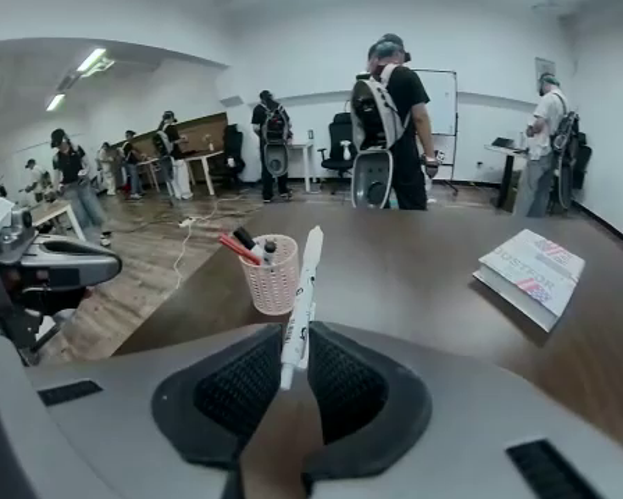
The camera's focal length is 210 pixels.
At what distance from the camera does the point at [480, 199] appear?
A) 2.49 metres
B) 3.95 metres
C) 1.56 metres
D) 6.29 metres
A

What depth does the camera see the white marker at [301, 300] at?
A) 0.26 metres
B) 0.03 metres
C) 0.07 metres
D) 0.13 metres
D

From where this photo was taken, how far away is the point at [285, 296]?
A) 0.64 metres
B) 1.29 metres
C) 0.32 metres
D) 2.61 metres
C

The point at [203, 107] or the point at [405, 291]: which one is farther away from the camera?
A) the point at [405, 291]
B) the point at [203, 107]
B

